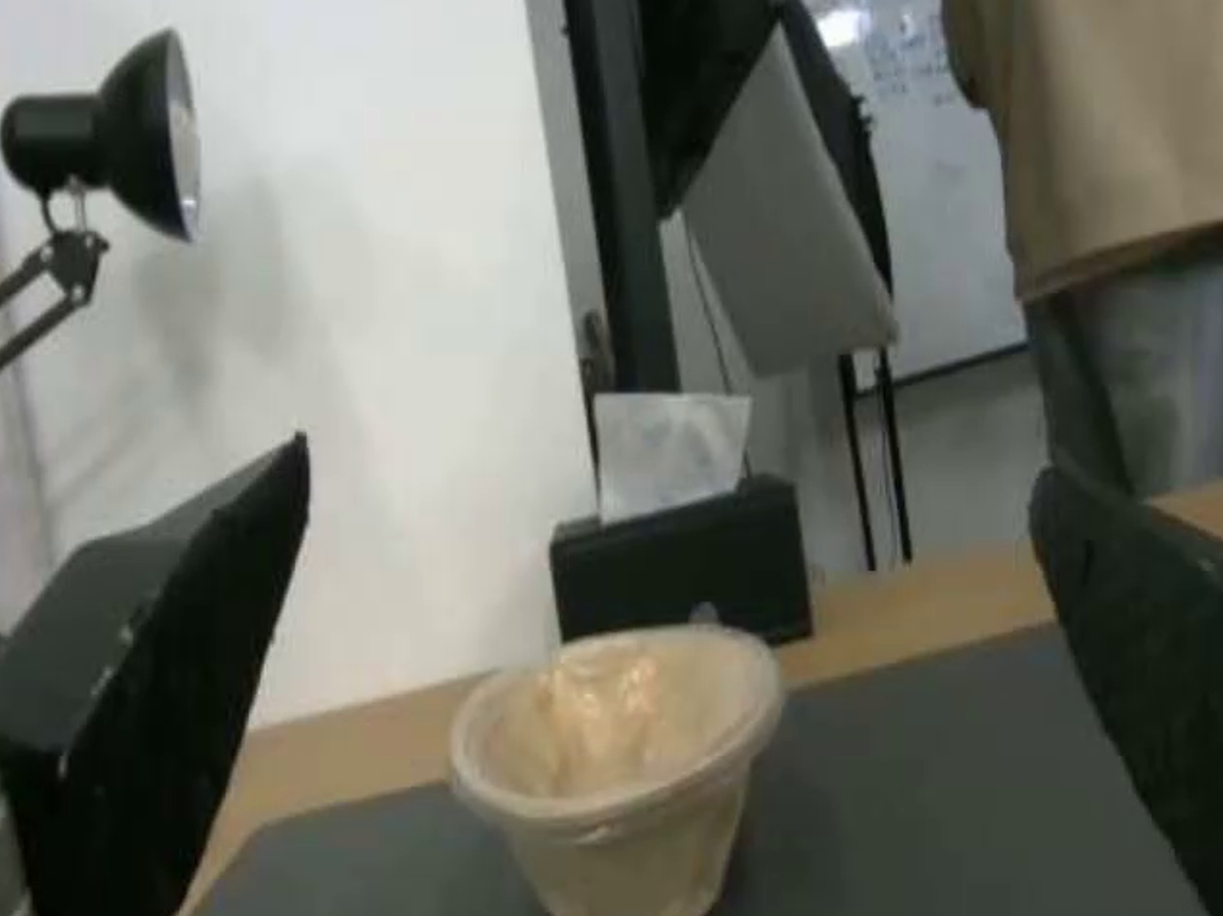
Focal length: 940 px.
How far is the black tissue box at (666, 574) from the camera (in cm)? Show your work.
Physical span ≈ 19.2 cm
Edge pixels: (556, 590), (802, 555)
Span in pixels = √((802 − 556)² + (590 − 555)²) = 248 px
Depth = focal length × physical span / span in pixels = 940 × 19.2 / 248 = 72.8 cm
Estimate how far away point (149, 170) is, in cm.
70.0
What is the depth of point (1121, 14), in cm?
121.1
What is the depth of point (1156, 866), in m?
0.377
